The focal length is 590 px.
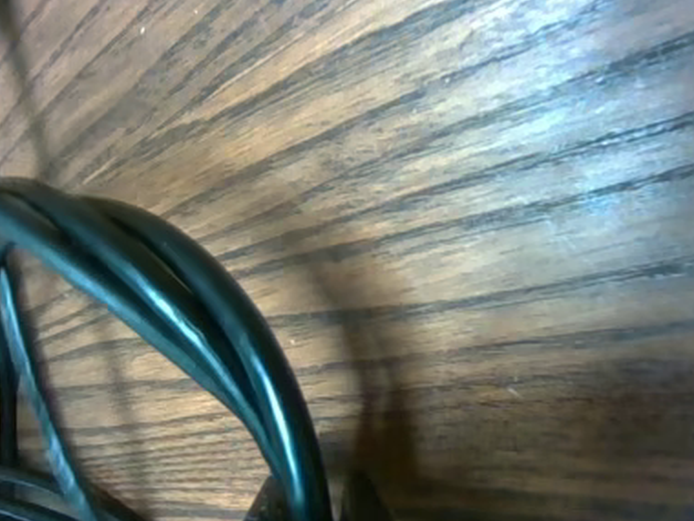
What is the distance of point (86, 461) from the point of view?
148 mm

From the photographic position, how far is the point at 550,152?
0.227 ft

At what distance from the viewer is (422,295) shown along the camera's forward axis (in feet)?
0.272

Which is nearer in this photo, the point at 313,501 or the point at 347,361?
the point at 313,501

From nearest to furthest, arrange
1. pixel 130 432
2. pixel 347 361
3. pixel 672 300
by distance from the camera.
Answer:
pixel 672 300 < pixel 347 361 < pixel 130 432

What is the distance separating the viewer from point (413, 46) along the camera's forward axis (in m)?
0.075

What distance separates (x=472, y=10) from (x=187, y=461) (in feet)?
0.335

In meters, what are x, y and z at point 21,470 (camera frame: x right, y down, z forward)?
(-0.093, 0.060, 0.164)

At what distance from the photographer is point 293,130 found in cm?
8.8

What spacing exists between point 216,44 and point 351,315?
1.83 inches

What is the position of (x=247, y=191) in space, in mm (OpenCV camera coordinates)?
(-16, -11, 96)

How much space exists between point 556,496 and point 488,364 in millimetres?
20

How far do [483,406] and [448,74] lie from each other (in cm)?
4.5

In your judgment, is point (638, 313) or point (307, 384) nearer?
point (638, 313)

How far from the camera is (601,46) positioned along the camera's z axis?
6.4 centimetres

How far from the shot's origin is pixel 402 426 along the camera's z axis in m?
0.091

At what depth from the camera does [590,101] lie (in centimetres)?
6.6

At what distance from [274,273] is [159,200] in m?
0.028

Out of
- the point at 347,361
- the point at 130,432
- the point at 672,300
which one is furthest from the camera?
the point at 130,432

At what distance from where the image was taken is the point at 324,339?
3.73 inches

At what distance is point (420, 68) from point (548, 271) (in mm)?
30

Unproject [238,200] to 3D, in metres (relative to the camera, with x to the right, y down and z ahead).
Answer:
(-0.018, -0.010, 0.097)
